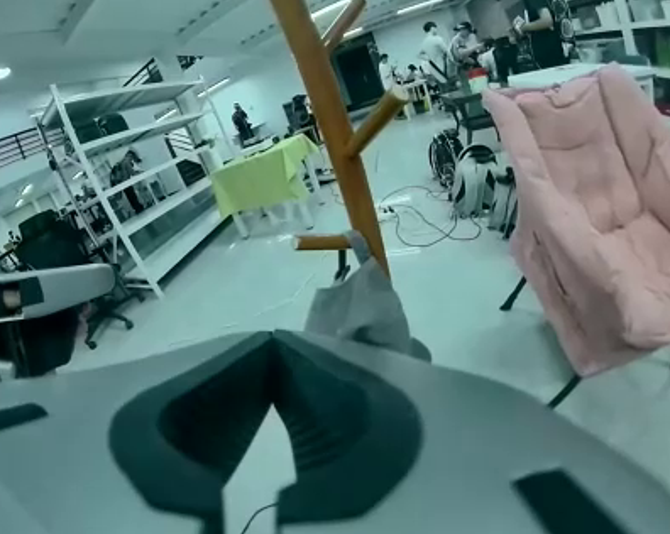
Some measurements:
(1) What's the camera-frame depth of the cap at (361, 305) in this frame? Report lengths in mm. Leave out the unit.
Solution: 272
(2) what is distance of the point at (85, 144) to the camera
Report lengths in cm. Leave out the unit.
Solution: 114.8
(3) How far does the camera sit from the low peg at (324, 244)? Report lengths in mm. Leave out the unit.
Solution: 266
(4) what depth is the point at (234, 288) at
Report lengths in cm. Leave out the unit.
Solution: 170.8
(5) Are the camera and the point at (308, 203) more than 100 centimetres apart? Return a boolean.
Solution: true
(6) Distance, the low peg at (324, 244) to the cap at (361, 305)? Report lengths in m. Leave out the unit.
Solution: 0.073
